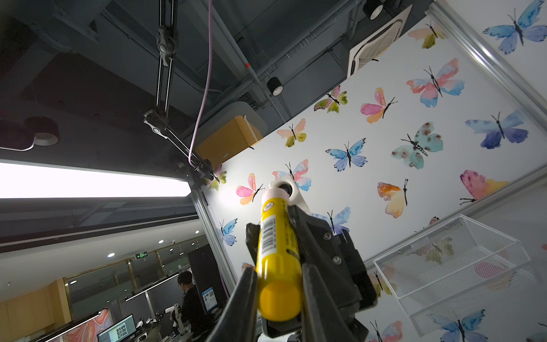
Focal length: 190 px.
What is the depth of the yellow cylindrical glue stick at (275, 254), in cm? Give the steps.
Physical size ≈ 2.2 cm
Endpoints: (257, 255), (298, 253)
Apparent size = sqrt((298 - 257)^2 + (255 - 253)^2) = 41 px
Depth = focal length * physical size / apparent size = 190 * 2.2 / 41 = 10.2 cm
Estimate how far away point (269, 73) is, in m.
2.297
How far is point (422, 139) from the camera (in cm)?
61.1
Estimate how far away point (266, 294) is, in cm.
8.9
